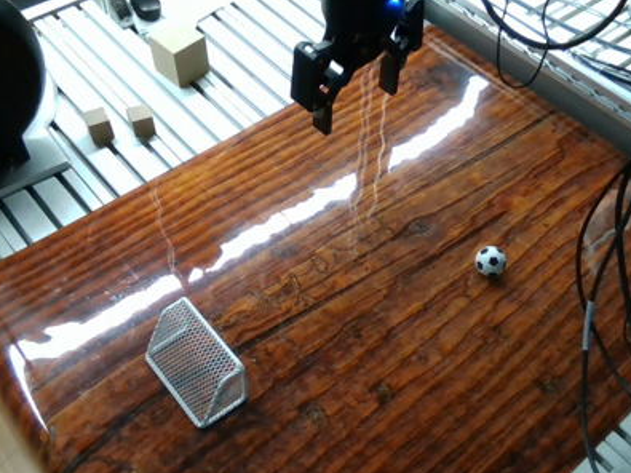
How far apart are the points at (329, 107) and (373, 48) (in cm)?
6.7
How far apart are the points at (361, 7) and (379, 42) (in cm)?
7.2
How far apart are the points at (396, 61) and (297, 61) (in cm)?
12.3
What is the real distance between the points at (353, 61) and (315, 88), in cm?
4.3
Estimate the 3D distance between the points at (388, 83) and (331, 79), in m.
0.10
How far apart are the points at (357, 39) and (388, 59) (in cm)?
8.4
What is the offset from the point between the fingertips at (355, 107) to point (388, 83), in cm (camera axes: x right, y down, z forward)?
3.4, -2.6, 0.9
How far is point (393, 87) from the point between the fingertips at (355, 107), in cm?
4.5
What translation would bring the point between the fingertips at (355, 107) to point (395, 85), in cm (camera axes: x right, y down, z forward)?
4.0, -2.3, 0.4
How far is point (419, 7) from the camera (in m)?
0.69
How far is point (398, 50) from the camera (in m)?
0.70
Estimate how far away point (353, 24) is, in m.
0.63
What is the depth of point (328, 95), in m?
0.68
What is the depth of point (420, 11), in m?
0.70
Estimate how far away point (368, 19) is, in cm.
62.2
